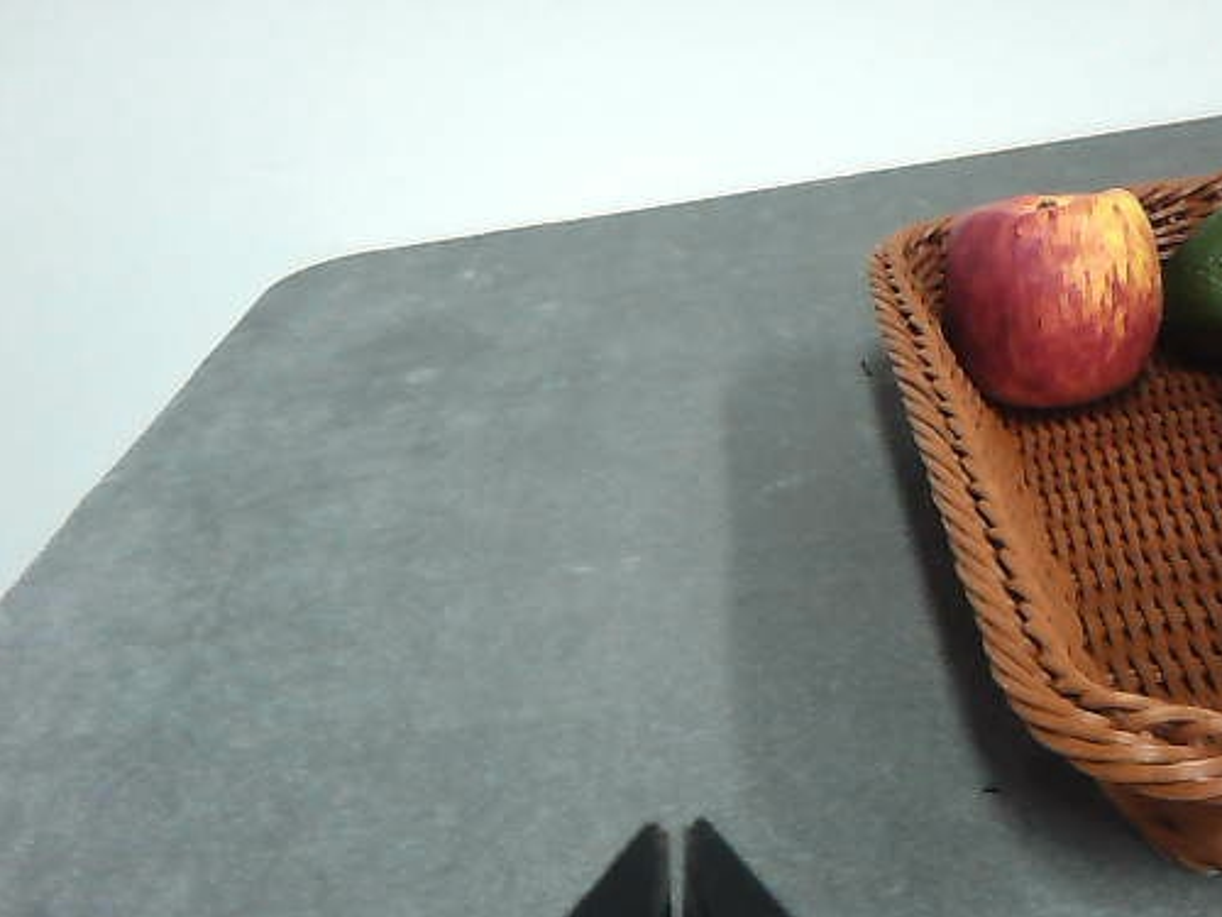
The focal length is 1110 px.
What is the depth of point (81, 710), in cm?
35.7
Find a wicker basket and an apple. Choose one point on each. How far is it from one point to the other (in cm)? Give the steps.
Wicker basket: pixel (1113, 524), depth: about 33.2 cm
Apple: pixel (1054, 299), depth: about 35.3 cm
Gap in the image plane: about 7.3 cm
Depth gap = 35.3 - 33.2 = 2.1 cm
Distance = sqrt(gap in the image plane^2 + depth gap^2) = sqrt(7.3^2 + 2.1^2) = 7.6 cm
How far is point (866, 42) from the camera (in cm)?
65.5
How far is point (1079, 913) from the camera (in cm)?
23.9
